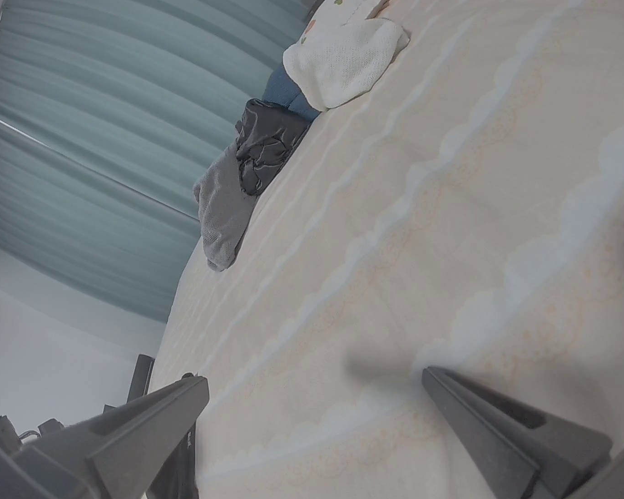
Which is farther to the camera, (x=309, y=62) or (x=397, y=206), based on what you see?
(x=309, y=62)

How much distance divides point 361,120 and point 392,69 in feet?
0.250

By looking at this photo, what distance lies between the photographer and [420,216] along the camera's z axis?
118mm

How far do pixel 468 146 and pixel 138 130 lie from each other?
1.839 metres

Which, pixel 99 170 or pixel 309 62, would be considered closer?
pixel 309 62

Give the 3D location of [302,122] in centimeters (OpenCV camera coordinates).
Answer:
(-1.6, -21.3, 37.0)

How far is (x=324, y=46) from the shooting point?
234 mm

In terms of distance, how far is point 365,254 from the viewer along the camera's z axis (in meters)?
0.141

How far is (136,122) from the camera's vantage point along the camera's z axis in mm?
1213

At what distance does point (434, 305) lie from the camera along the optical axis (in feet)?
0.304

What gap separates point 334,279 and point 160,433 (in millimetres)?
126

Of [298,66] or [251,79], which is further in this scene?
[251,79]

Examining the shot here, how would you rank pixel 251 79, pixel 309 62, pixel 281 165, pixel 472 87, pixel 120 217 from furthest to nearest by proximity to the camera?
pixel 120 217 > pixel 251 79 > pixel 281 165 > pixel 309 62 > pixel 472 87

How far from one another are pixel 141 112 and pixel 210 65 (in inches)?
21.15

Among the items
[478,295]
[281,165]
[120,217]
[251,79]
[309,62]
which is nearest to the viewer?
[478,295]

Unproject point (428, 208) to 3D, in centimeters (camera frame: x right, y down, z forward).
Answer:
(6.1, -2.2, 11.6)

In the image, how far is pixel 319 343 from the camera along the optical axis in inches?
5.53

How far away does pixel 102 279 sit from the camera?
1.942 metres

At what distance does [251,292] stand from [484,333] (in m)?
0.238

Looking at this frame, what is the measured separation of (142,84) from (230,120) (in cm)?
63.2

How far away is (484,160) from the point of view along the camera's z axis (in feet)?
0.317

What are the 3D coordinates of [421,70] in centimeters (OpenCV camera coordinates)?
(9.7, -16.1, 17.0)

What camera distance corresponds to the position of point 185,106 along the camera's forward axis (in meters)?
1.237
